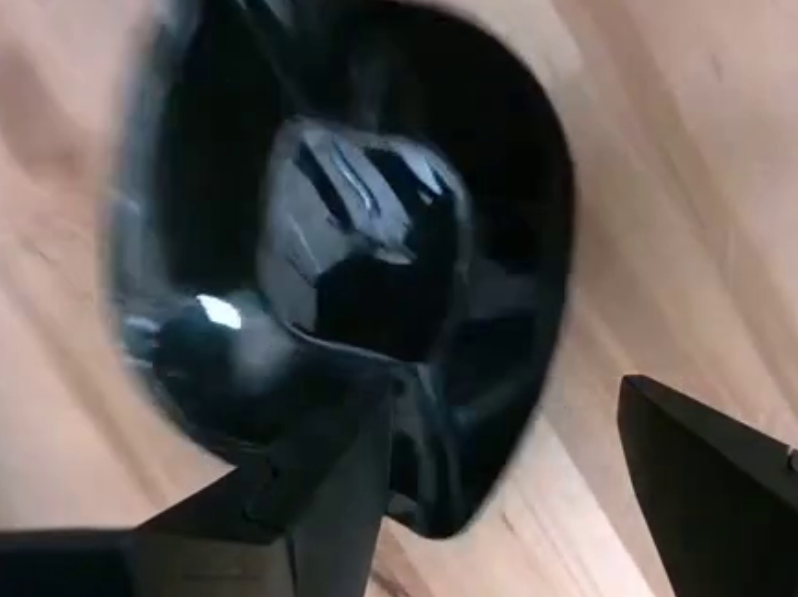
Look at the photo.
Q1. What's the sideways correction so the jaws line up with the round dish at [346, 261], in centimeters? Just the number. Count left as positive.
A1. 3.3

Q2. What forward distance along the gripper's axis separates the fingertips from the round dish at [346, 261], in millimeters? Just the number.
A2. 19

